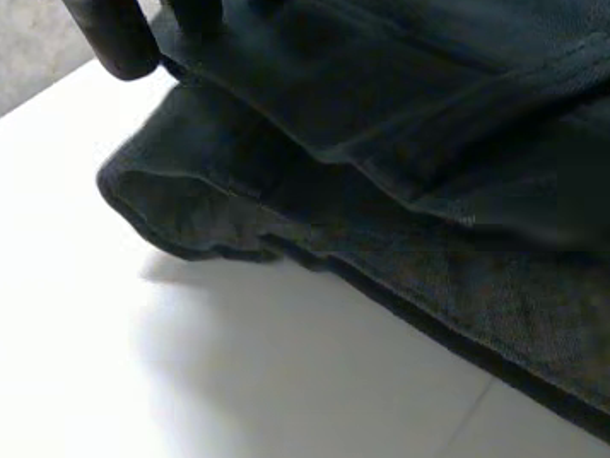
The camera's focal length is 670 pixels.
1. closer one? the surface at (113,120) / the surface at (99,296)
surface at (99,296)
2. The surface at (257,424) or the surface at (4,385), farther from camera?
surface at (4,385)
3. Looking at this photo, what's the depth of the surface at (373,443) in centimetres? Leave out the unit.
27.0
4. Report the depth value at the surface at (272,424). Answer in centimetres. Leave out the unit.
29.1
5. What is the depth value of the surface at (183,305) in centimetres? Leave out the unit.
35.6
6. Can you measure the surface at (99,296) to the surface at (257,424) in centimetres? Leave out the unit.
13.3
